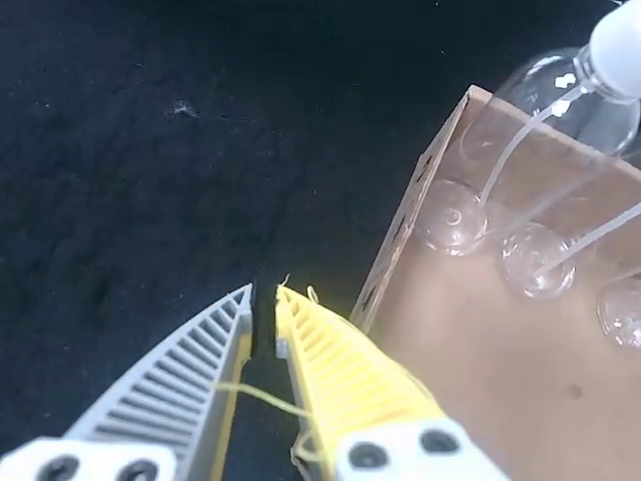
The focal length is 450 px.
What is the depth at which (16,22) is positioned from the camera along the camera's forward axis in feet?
0.79

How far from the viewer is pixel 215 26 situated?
0.841ft

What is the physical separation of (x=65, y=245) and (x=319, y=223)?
0.11 meters

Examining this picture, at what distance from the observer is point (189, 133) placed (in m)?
0.23

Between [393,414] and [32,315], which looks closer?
[393,414]

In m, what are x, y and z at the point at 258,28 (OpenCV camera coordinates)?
(-0.028, -0.117, 0.259)

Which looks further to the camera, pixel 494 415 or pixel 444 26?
pixel 444 26

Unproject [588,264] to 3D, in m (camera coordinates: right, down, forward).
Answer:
(0.135, 0.014, 0.221)

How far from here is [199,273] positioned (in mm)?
196

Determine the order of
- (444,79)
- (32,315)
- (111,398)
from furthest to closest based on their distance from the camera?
(444,79) > (32,315) > (111,398)

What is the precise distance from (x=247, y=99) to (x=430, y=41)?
11.6 centimetres

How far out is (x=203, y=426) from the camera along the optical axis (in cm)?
8.3

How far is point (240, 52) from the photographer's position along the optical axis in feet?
0.82

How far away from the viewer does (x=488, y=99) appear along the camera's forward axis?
0.542 ft

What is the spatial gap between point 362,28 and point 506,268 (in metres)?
0.16

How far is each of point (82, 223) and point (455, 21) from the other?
23.8 centimetres

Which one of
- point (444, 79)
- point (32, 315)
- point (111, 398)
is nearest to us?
point (111, 398)

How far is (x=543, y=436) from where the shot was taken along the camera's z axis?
7.29 inches

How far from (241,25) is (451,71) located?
0.12m

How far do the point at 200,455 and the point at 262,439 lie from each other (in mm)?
101

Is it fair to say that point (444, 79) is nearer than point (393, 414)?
No

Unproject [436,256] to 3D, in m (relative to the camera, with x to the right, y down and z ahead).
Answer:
(0.059, 0.010, 0.211)

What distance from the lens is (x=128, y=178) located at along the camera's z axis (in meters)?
0.21
